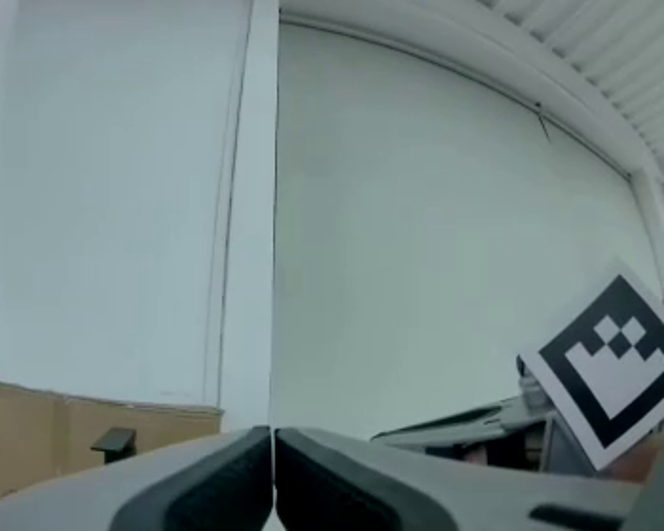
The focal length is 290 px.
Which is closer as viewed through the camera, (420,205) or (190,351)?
(190,351)

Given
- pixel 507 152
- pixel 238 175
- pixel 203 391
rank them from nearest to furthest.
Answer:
pixel 203 391
pixel 238 175
pixel 507 152

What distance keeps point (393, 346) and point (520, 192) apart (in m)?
1.119

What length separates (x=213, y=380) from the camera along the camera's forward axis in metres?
0.489

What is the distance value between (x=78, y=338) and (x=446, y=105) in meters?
1.749

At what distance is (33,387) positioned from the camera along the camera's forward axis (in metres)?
0.347

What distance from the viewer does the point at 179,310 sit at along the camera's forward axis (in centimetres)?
51.3

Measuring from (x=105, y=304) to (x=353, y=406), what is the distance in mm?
697

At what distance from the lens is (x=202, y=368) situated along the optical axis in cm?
49.5

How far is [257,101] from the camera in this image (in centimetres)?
71.5

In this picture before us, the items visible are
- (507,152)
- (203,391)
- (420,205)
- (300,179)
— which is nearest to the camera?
(203,391)

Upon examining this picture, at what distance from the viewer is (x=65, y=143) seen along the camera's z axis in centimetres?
51.7

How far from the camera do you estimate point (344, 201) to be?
0.977 m

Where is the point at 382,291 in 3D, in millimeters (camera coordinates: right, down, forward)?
(162, 81, 924)

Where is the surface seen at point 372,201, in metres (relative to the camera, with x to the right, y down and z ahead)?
(0.145, -0.224, 1.018)

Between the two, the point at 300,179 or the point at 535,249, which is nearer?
the point at 300,179

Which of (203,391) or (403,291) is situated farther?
(403,291)

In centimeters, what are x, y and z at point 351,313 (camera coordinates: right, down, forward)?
(6.2, 14.5, 86.2)

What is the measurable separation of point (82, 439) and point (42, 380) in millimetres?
154

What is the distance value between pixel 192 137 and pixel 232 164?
13.9cm

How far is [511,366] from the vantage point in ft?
3.455

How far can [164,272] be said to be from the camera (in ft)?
1.720

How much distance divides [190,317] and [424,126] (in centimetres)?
125.9
